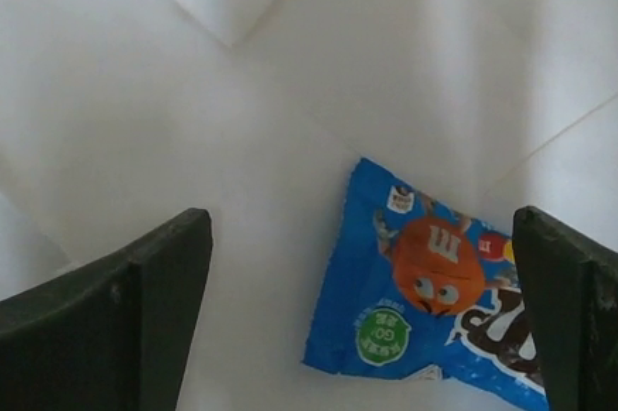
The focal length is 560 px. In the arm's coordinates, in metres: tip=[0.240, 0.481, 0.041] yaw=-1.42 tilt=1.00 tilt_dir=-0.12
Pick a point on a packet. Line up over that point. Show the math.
Packet: pixel (420, 301)
Going straight down, the gripper lands at: (329, 205)
Error right in the image ~ 0.027 m
Error up in the image ~ -0.030 m
Image right, in the arm's axes = (cos(yaw), sin(yaw)) = (cos(-1.42), sin(-1.42)) = (0.150, -0.989)
Image up, in the arm's axes = (-sin(yaw), cos(yaw)) = (0.989, 0.150)
Move = error right * image right + error up * image up = 0.027 * (0.150, -0.989) + (-0.030) * (0.989, 0.150) = (-0.026, -0.031) m
Goal = tip + move = (0.240, 0.481) + (-0.026, -0.031) = (0.214, 0.450) m
Length of the move = sqrt((-0.026)**2 + (-0.031)**2) = 0.040 m
Lined up already (within 0.02 m)? 0.040 >= 0.02, so no
